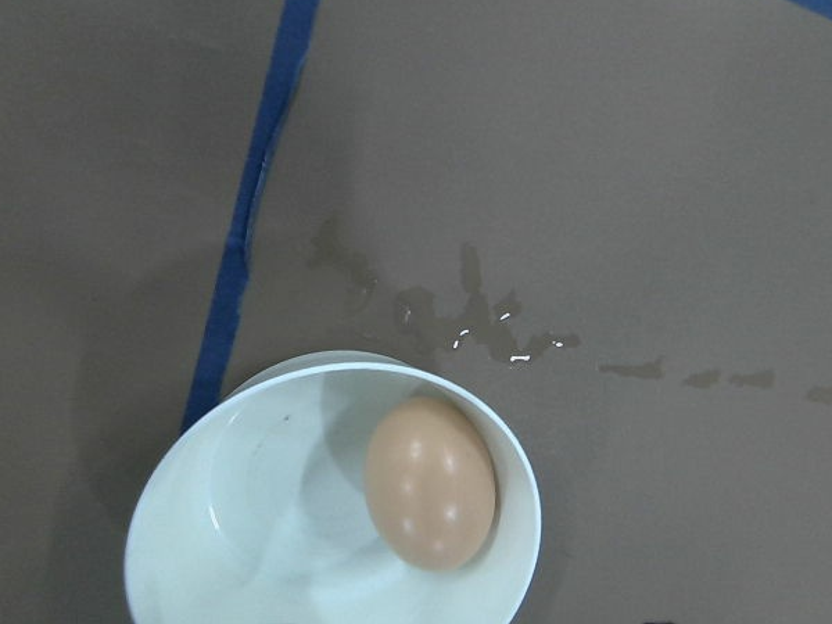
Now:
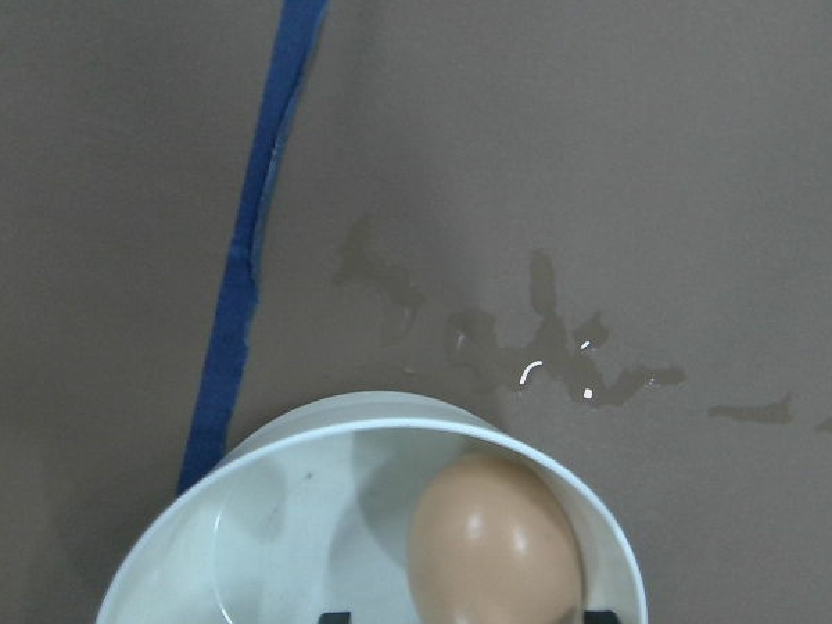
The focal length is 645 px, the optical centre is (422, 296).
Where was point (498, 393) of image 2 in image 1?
[435, 353]
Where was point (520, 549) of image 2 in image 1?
[451, 467]
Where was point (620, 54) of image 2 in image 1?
[529, 95]
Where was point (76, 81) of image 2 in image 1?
[110, 107]
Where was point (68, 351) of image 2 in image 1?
[97, 318]
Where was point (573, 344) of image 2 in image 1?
[493, 316]
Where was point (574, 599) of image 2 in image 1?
[490, 509]
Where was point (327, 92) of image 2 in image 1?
[305, 119]
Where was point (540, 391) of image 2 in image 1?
[468, 352]
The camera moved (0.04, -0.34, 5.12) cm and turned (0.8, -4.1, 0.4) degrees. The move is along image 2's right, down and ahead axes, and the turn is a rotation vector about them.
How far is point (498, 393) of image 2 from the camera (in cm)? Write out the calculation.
Match in image 1: (435, 353)
Lens distortion: small
Corrected for the turn = (435, 353) rotated by (-0.8, 4.1, -0.4) degrees = (482, 362)
Shift in y = 362 - 393 = -31 px
Pixels from centre = 362 - 296 = 66 px
Depth = (focal length · move down - pixels from centre · move ahead) / shift = (645 · (-0.34) - 66 · 5.12) / (-31) = (-219.3 - 337.92) / (-31) = -557.22 / (-31) = 18.0 cm
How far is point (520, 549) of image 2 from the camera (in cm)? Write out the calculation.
Match in image 1: (451, 467)
Lens distortion: small
Corrected for the turn = (451, 467) rotated by (-0.8, 4.1, -0.4) degrees = (499, 477)
Shift in y = 477 - 549 = -72 px
Pixels from centre = 477 - 296 = 181 px
Depth = (focal length · move down - pixels from centre · move ahead) / shift = (645 · (-0.34) - 181 · 5.12) / (-72) = (-219.3 - 926.72) / (-72) = -1146.02 / (-72) = 15.9 cm
